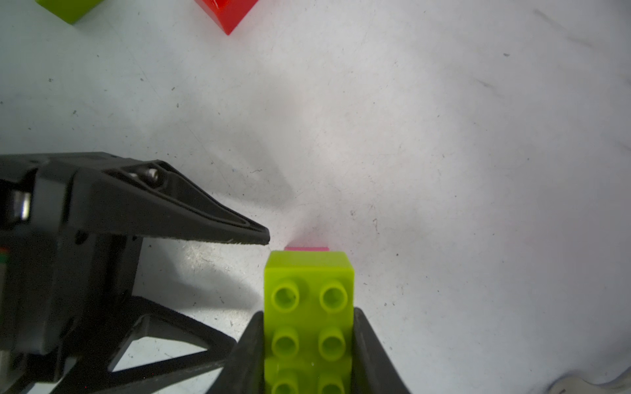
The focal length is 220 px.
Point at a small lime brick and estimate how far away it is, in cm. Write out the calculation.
Location: (310, 279)
Edges: (263, 322), (352, 323)
Size in the image = sqrt((352 - 263)^2 + (323 - 322)^2) = 89 px
Real size: about 3.1 cm
Depth = focal length * real size / size in the image = 220 * 3.1 / 89 = 7.7 cm
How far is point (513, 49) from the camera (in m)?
0.144
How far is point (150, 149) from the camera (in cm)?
14.5
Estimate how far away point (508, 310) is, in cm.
15.9
